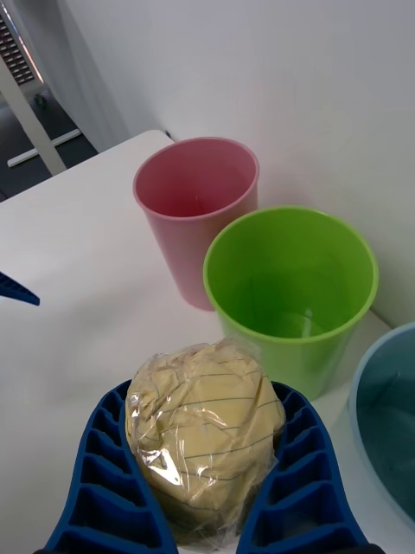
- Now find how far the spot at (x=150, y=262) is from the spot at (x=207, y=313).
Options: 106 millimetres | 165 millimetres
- 165 millimetres
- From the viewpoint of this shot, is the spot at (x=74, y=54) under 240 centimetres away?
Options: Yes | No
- Yes
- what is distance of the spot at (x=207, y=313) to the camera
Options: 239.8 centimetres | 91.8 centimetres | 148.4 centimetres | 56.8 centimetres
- 56.8 centimetres
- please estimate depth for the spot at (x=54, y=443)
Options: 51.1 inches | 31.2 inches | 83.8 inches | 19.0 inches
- 19.0 inches
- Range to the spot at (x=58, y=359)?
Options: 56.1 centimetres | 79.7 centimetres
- 56.1 centimetres
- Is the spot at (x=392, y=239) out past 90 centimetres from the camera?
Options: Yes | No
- No
